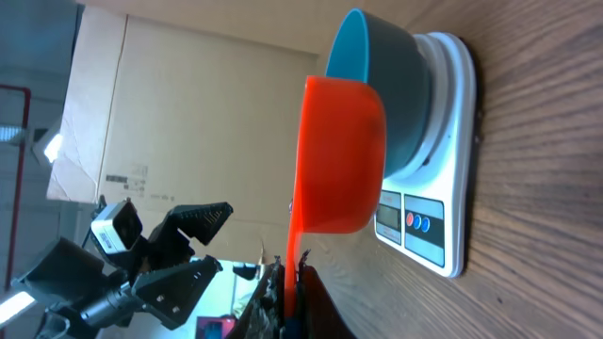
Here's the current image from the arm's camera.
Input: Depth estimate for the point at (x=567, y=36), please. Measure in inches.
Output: The point at (x=567, y=36) sits about 7.3 in away.
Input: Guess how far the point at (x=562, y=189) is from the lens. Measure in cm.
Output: That's 17.7 cm.
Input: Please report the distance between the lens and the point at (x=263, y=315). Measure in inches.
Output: Depth: 2.4 in.
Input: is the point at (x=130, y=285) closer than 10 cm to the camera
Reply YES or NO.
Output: NO
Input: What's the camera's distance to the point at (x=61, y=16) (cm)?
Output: The camera is 309.1 cm from the point at (x=61, y=16).
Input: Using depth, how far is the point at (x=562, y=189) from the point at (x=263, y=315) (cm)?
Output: Around 19.9 cm, point to point.
